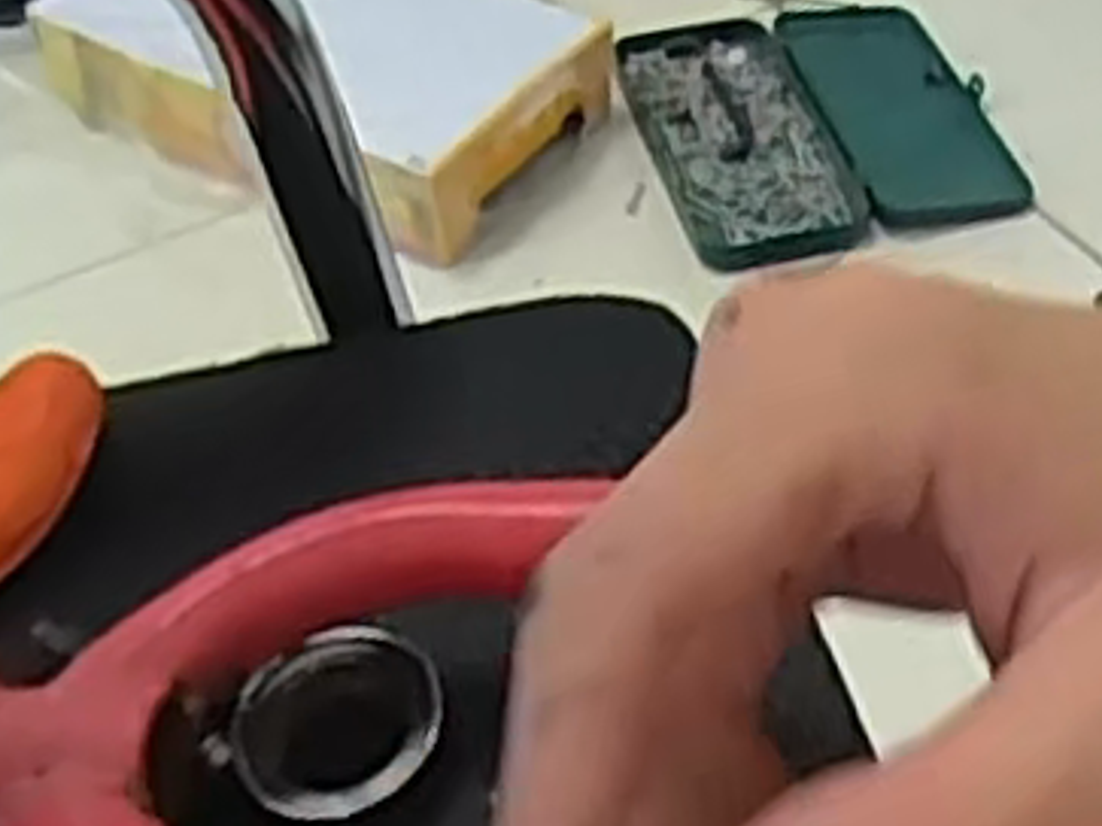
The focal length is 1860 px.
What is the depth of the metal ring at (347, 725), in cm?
40.3
